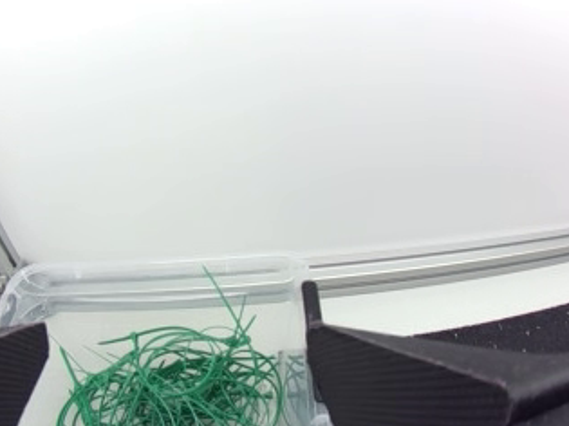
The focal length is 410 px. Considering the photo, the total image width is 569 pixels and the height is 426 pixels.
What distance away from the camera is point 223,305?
52.7cm

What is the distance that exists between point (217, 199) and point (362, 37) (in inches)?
9.67

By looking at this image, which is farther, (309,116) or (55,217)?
(55,217)

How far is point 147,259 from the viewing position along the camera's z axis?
52.4 centimetres

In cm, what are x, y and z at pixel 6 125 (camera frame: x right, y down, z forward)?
(-30.3, -10.3, 37.3)

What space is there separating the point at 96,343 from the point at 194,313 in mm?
135

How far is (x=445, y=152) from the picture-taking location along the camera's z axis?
0.472 m

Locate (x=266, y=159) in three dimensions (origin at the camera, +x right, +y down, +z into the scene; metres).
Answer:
(-0.019, -0.059, 0.452)

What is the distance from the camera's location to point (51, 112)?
0.376m

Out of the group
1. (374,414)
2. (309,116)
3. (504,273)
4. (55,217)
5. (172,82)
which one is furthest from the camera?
(504,273)

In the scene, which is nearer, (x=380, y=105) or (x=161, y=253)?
(x=380, y=105)

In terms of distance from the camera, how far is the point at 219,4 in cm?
33.8

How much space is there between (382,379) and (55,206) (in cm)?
48.0

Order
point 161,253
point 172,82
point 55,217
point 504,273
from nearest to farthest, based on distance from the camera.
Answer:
1. point 172,82
2. point 55,217
3. point 161,253
4. point 504,273

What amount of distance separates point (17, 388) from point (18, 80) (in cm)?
38.3

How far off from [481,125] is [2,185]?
593mm

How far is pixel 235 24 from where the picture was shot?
353mm

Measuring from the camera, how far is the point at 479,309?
519mm

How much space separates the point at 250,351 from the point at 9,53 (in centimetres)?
39.8

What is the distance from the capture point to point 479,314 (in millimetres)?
510

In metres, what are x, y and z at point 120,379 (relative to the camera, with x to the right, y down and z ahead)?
(-0.167, 0.179, 0.383)

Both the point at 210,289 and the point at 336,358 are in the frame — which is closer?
the point at 336,358

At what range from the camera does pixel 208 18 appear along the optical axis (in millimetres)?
346
